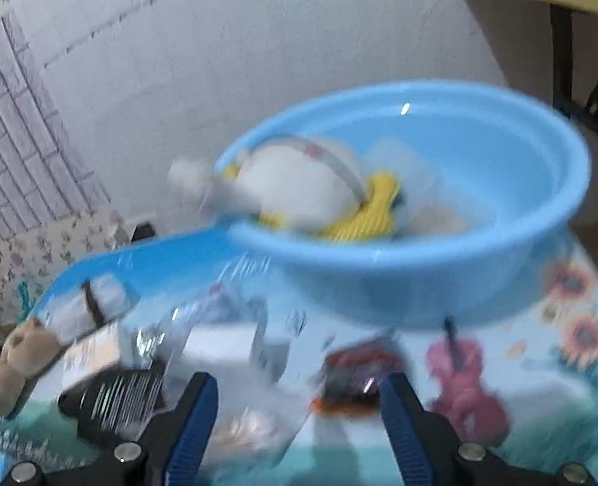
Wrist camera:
<question>Need to know the nearer one: the spot at column 28, row 136 or the spot at column 287, row 256. Tell me briefly.</question>
<answer>The spot at column 287, row 256 is nearer.</answer>
<question>Is the spot at column 267, row 286 or the spot at column 149, row 466 the nearer one? Tell me briefly.</question>
<answer>That's the spot at column 149, row 466.</answer>
<question>Depth check: is the spot at column 158, row 457 in front of the spot at column 135, row 237 from the camera's point of view? (yes/no)</question>
<answer>Yes.</answer>
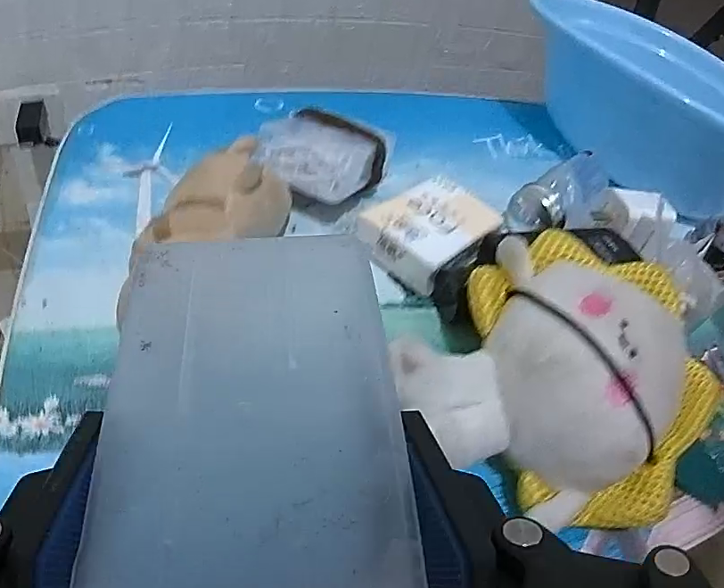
<question>Need to know the nearer one: the spot at column 657, row 426 or the spot at column 522, row 159. Tell me briefly.</question>
<answer>The spot at column 657, row 426 is nearer.</answer>
<question>Is the spot at column 109, row 70 or the spot at column 619, row 110 the nearer one? Tell me briefly.</question>
<answer>That's the spot at column 619, row 110.</answer>
<question>Depth check: is the spot at column 523, row 266 in front of the spot at column 170, row 275 from the camera's point of view? (yes/no)</question>
<answer>No.</answer>
